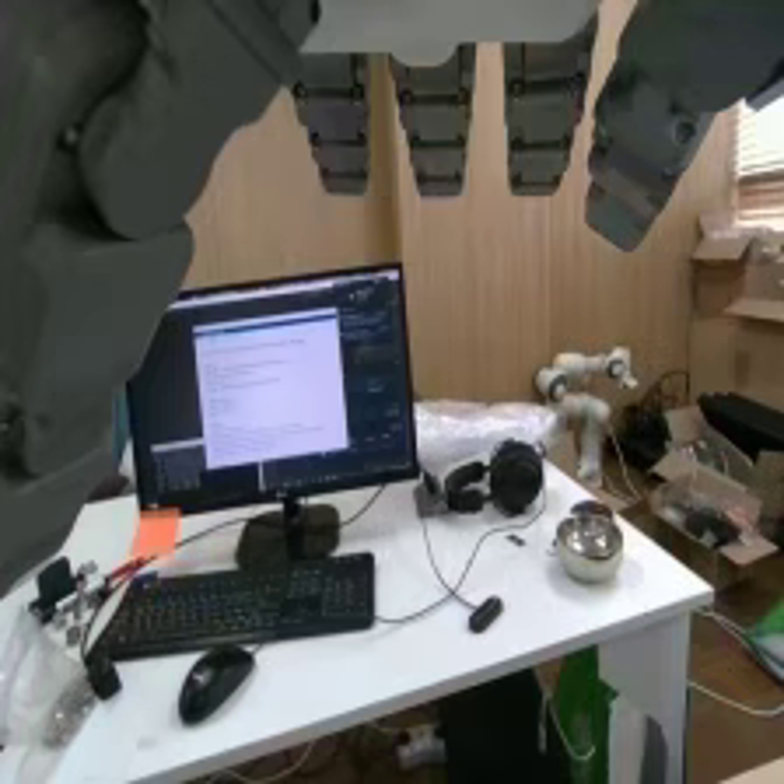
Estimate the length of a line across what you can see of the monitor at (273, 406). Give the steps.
Actual span ≈ 53.2 cm
Edge pixels: (130, 418), (409, 396)
Apparent span = sqrt((409 - 130)^2 + (418 - 396)^2) = 280 px
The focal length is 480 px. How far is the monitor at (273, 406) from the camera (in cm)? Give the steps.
Depth = focal length * actual span / apparent span = 480 * 53.2 / 280 = 91.2 cm
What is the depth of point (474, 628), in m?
0.716
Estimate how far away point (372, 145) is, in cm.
251.5
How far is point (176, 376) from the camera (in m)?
0.905
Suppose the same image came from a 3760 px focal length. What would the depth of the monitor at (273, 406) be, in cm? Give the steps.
Depth = focal length * actual span / apparent span = 3760 * 53.2 / 280 = 714.4 cm
